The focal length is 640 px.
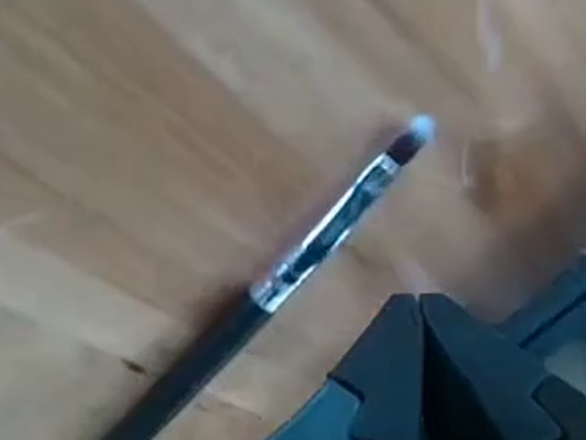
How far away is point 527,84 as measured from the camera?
108 millimetres

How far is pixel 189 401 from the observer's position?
0.126 meters

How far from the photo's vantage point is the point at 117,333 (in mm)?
110

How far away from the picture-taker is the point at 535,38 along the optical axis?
0.335 ft

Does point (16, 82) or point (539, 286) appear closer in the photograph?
point (16, 82)

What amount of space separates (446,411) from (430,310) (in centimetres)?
1.8

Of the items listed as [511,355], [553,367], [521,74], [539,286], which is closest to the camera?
[511,355]

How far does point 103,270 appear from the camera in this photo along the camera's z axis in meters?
0.100

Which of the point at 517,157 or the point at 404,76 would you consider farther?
the point at 517,157

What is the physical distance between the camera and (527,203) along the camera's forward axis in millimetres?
130

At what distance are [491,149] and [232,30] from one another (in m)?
0.056

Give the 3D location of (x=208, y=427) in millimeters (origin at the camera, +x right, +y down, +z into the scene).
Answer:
(-17, 42, 136)

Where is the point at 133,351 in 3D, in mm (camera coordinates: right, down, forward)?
(-27, 22, 114)

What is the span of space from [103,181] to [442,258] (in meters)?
0.070

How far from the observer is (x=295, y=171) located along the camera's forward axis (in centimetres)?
10.1

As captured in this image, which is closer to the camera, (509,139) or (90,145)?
(90,145)

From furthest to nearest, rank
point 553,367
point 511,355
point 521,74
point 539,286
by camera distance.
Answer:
point 539,286 > point 553,367 > point 521,74 > point 511,355

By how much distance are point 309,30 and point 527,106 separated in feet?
0.155

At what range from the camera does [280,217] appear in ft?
0.349

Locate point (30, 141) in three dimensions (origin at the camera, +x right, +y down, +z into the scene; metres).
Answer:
(-0.032, -0.010, 0.083)

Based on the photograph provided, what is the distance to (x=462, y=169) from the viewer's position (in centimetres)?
11.6

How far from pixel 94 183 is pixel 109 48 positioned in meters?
0.020
